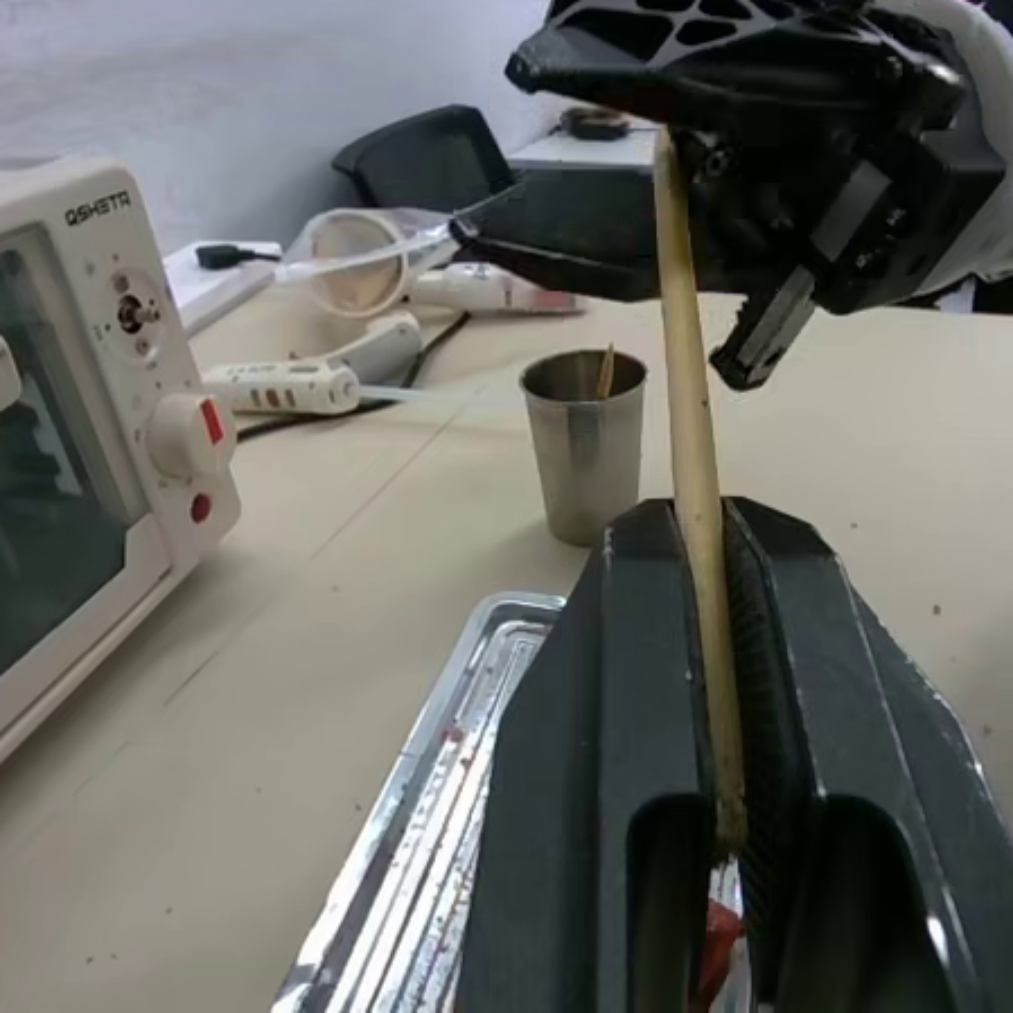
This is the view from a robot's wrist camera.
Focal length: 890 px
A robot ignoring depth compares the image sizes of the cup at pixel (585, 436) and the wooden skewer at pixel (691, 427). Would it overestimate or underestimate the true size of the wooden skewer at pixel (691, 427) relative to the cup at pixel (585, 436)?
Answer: overestimate
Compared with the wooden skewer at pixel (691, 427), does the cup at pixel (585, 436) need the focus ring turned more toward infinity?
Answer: yes
